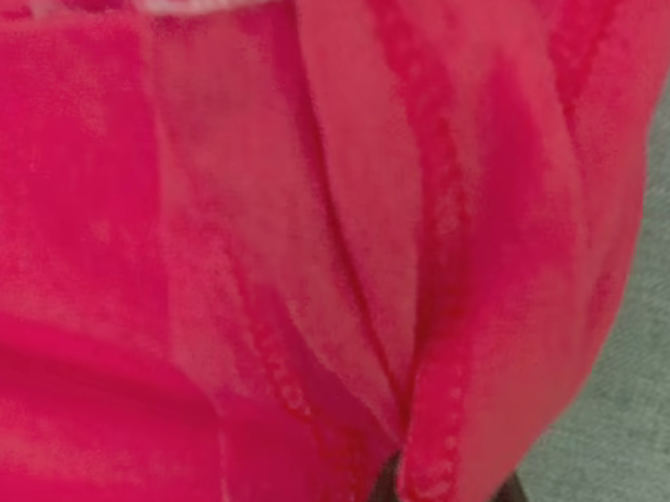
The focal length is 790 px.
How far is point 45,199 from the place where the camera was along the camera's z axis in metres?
0.13

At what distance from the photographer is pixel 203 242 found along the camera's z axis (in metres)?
0.12

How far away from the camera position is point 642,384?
0.12 m

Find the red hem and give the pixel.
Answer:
(438, 432)

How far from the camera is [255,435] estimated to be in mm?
120

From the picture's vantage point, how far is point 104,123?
12.6cm
